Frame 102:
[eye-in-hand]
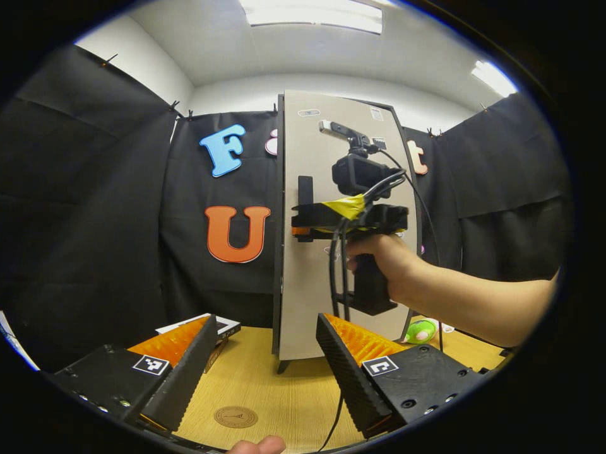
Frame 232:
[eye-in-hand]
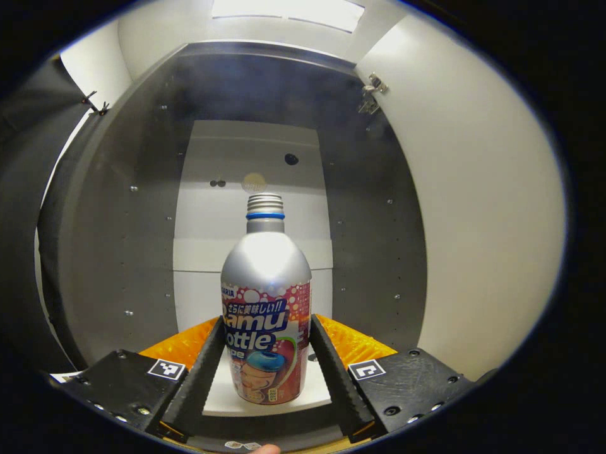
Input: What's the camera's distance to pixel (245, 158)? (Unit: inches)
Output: 16.9 inches or so.
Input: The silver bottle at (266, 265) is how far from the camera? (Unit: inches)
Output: About 4.1 inches from the camera.
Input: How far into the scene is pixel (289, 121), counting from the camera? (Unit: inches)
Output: About 18.5 inches from the camera.
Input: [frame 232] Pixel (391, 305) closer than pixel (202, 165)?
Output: Yes
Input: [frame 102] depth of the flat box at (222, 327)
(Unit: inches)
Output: Its depth is about 21.4 inches.
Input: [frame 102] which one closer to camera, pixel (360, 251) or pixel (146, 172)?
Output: Pixel (360, 251), I think.
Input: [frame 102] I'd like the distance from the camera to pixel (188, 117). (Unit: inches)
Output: Estimated at 35.1 inches.
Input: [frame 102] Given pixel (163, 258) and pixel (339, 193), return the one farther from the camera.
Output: My answer is pixel (163, 258).
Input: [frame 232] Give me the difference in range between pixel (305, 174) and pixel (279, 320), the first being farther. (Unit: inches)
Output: Looks like 14.8 inches.
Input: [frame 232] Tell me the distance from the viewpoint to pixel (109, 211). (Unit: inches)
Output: The depth is 4.7 inches.
